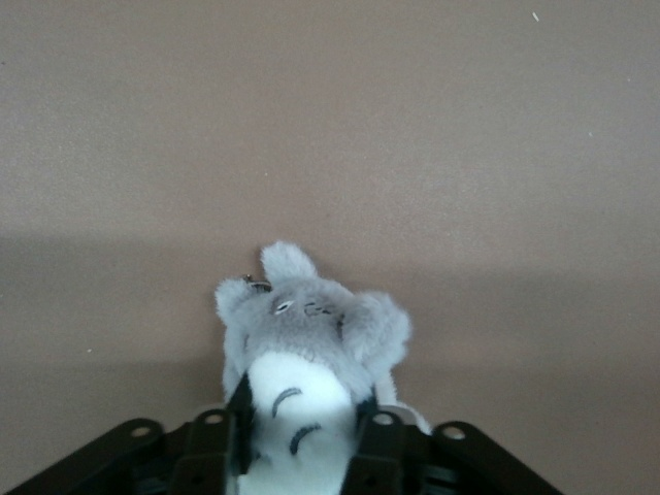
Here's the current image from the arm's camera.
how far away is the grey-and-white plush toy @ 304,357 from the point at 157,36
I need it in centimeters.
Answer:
15.0
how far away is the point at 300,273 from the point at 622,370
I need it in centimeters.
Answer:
19.6
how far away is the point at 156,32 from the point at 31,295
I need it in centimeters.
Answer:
12.5
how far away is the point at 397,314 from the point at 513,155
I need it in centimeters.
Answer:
11.4
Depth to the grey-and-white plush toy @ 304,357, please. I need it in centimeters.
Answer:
13.1
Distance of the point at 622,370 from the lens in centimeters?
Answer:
22.8
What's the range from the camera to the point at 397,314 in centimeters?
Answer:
15.5
